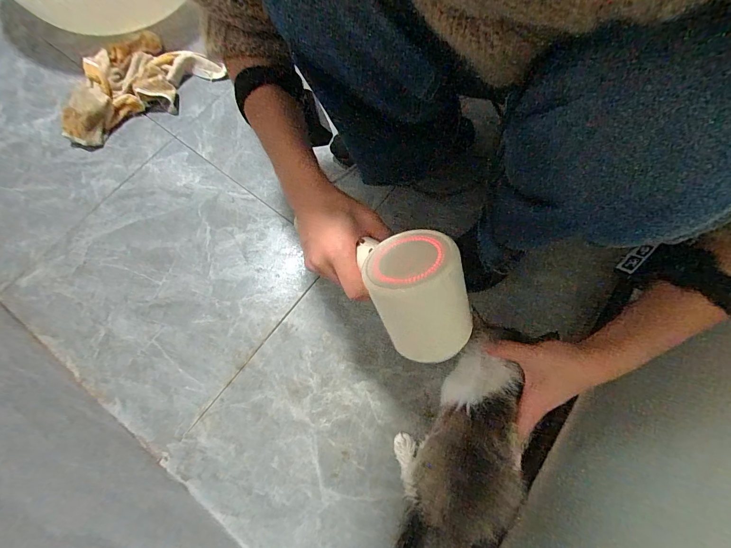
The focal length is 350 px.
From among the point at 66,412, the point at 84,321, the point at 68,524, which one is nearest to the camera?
the point at 68,524

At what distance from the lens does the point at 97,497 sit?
372 mm

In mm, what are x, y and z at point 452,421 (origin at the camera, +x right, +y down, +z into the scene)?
(91, 154, 363)

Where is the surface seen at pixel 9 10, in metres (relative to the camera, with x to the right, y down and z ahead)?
(-0.698, -0.518, 0.683)

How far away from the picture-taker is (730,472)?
276mm

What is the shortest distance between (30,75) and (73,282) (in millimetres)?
473

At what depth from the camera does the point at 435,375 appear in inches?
20.45

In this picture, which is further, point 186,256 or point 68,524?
point 186,256

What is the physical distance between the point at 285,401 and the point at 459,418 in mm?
270

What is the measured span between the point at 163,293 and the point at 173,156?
25.8 centimetres

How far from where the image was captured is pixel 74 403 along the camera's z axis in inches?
18.93

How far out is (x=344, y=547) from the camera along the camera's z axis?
457mm

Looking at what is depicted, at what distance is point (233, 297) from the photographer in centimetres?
55.9

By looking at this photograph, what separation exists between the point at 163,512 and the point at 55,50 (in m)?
0.859

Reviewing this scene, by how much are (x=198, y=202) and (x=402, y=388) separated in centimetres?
46.8

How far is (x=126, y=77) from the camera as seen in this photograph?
650 millimetres

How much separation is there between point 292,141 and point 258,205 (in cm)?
28.9

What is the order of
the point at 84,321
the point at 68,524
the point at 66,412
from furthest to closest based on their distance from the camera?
the point at 84,321 → the point at 66,412 → the point at 68,524

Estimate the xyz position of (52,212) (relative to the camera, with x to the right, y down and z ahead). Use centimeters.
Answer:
(-52.9, -10.4, 58.8)

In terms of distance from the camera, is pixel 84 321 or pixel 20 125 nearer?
pixel 84 321

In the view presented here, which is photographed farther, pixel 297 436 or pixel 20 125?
pixel 20 125

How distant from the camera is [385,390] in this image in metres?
0.520

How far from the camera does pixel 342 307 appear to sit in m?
0.551
